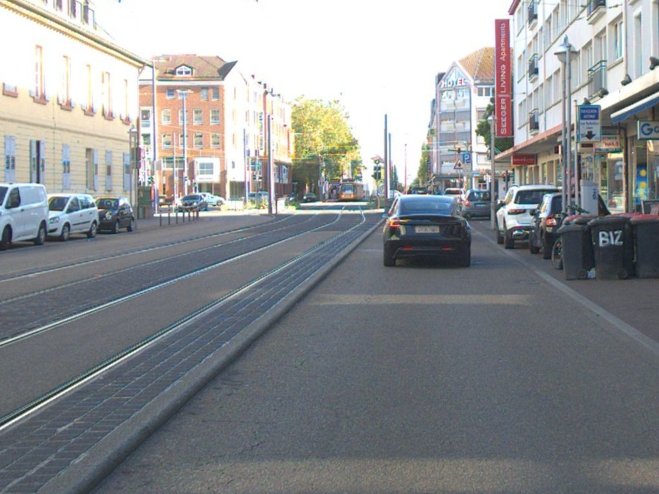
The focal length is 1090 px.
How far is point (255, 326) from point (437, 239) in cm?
1031

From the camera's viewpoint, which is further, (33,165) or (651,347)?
(33,165)

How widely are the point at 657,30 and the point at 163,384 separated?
78.8ft

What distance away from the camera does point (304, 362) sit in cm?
991

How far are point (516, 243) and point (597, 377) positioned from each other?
21.2m

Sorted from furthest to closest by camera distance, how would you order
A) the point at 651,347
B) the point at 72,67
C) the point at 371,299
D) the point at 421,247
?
1. the point at 72,67
2. the point at 421,247
3. the point at 371,299
4. the point at 651,347

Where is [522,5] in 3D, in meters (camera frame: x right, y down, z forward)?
(11.84, -14.20, 65.54)

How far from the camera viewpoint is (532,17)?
5687cm

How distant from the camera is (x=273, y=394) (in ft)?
27.6

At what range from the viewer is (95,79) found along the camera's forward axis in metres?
56.8

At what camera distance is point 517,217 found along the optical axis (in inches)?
1134

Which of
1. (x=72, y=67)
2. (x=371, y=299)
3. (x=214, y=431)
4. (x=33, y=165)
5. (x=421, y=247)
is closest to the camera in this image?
(x=214, y=431)

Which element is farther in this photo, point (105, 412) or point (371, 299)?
point (371, 299)

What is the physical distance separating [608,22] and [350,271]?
19.1 meters

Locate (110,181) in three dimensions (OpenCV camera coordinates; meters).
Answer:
(-11.60, -3.37, 59.44)

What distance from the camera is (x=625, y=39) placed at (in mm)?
32746

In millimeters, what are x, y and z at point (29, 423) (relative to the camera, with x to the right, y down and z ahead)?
(-1876, 1059, 7170)

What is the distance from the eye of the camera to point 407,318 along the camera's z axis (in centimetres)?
1309

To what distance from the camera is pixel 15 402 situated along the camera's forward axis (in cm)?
798

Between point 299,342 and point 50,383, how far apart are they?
10.4 feet

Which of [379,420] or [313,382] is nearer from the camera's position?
[379,420]

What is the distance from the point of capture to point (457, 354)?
10347 mm

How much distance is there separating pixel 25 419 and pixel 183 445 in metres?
1.27
